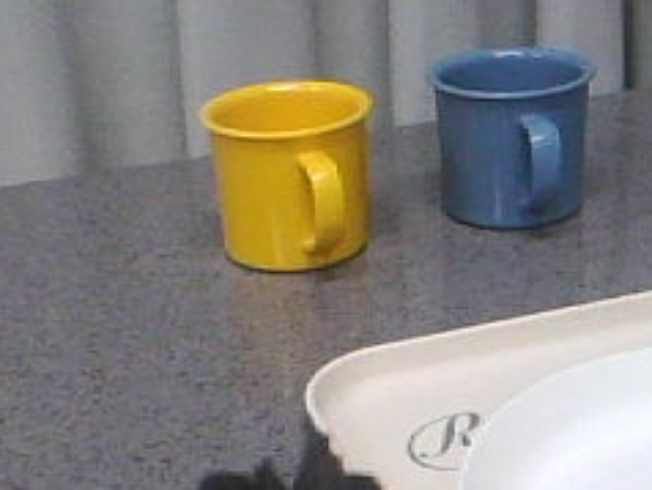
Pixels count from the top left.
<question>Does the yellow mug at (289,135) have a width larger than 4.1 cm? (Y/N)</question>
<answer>Y.</answer>
